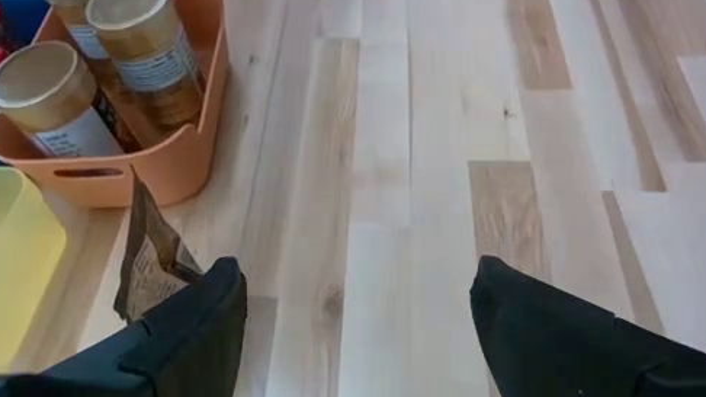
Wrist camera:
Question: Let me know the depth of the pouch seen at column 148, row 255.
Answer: Approx. 23.3 cm.

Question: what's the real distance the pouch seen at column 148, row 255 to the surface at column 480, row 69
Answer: Approx. 32.2 cm.

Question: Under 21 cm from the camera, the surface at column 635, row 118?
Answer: No.

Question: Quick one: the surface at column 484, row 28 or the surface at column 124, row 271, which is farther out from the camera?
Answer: The surface at column 484, row 28.

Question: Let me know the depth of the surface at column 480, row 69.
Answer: Approx. 42.5 cm.

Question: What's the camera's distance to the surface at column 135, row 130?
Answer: Approx. 40.1 cm.

